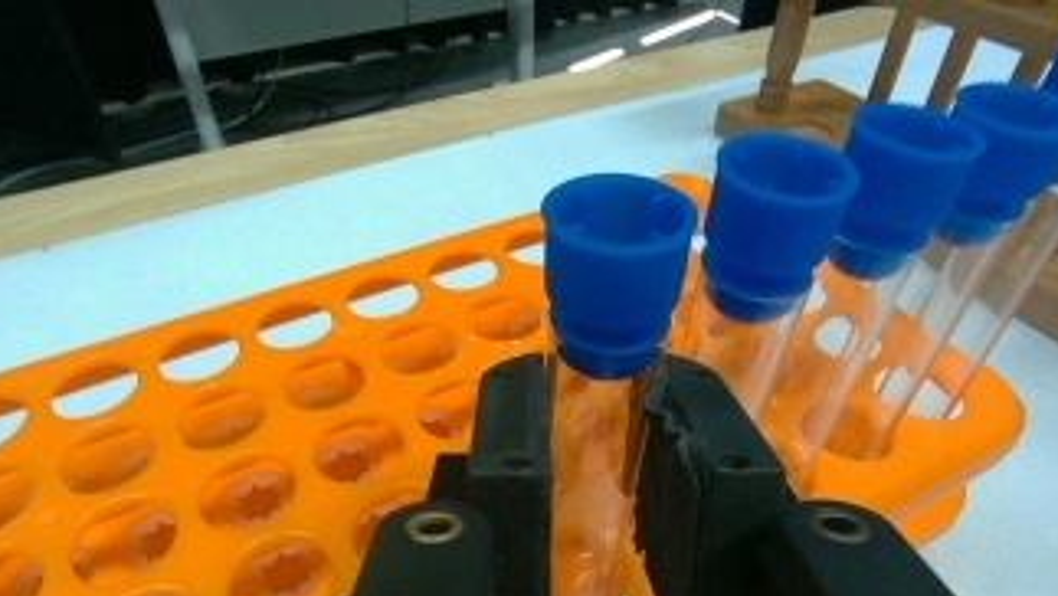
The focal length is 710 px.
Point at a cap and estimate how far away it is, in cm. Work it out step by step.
Position in the image: (915, 149)
Endpoints: (876, 275), (926, 109)
Size in pixels = √((926 − 876)² + (275 − 109)²) = 173 px
Real size ≈ 2.2 cm
Distance from the camera = focal length × real size ÷ size in pixels = 710 × 2.2 ÷ 173 = 9.0 cm
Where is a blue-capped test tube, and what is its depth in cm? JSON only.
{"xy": [620, 221], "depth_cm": 7.8}
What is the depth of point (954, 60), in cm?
28.5
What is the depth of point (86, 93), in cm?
130.8
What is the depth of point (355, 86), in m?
1.932
